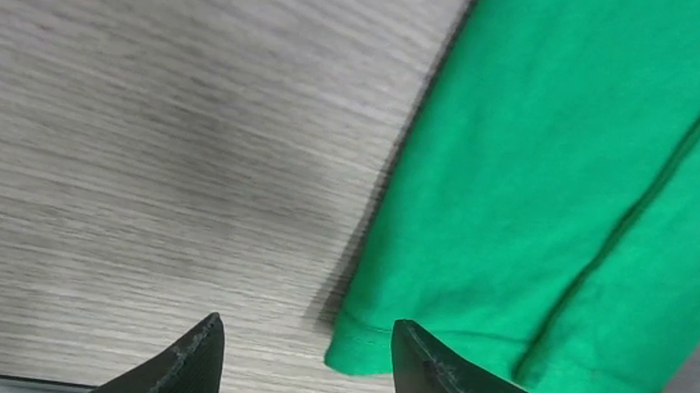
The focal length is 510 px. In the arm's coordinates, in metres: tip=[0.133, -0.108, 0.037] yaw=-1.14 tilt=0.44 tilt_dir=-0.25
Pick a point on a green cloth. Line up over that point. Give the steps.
Green cloth: pixel (550, 233)
Spot straight below the gripper: (287, 280)
Offset right in the image: about 0.101 m
Offset up in the image: about 0.006 m
Image right, in the arm's axes = (cos(yaw), sin(yaw)) = (cos(-1.14), sin(-1.14)) = (0.418, -0.909)
Image up, in the arm's axes = (-sin(yaw), cos(yaw)) = (0.909, 0.418)
Move = offset right * image right + offset up * image up = 0.101 * (0.418, -0.909) + 0.006 * (0.909, 0.418) = (0.048, -0.089) m
Goal = tip + move = (0.133, -0.108) + (0.048, -0.089) = (0.181, -0.197) m
Length of the move = sqrt(0.048^2 + (-0.089)^2) = 0.101 m
Lined up before moving (within 0.02 m)? 0.101 >= 0.02, so no
